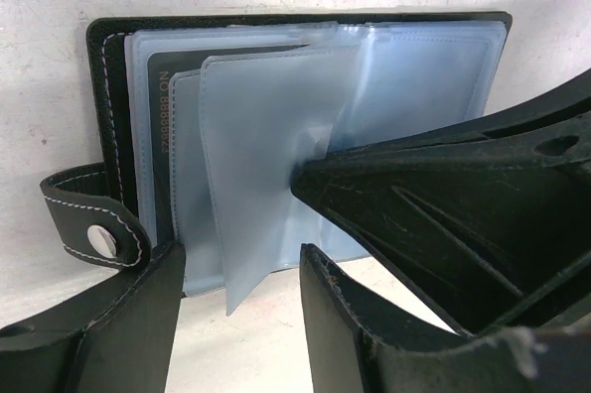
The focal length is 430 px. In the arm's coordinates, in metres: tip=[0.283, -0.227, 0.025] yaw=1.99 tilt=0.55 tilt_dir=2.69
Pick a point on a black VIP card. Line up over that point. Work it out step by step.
Black VIP card: pixel (170, 63)
Going straight down, the gripper lands at: (231, 239)
Gap right in the image ≈ -0.016 m
Gap up in the image ≈ 0.064 m
Image right, in the arm's axes = (cos(yaw), sin(yaw)) = (cos(1.99), sin(1.99)) = (-0.407, 0.913)
Image up, in the arm's axes = (-sin(yaw), cos(yaw)) = (-0.913, -0.407)
Move = gap right · image right + gap up · image up = -0.016 · (-0.407, 0.913) + 0.064 · (-0.913, -0.407) = (-0.052, -0.041) m
New position = tip + move = (0.283, -0.227) + (-0.052, -0.041) = (0.231, -0.268) m
Length of the move = √((-0.052)² + (-0.041)²) = 0.066 m
Lined up to begin with (within 0.02 m)? 0.066 ≥ 0.02, so no
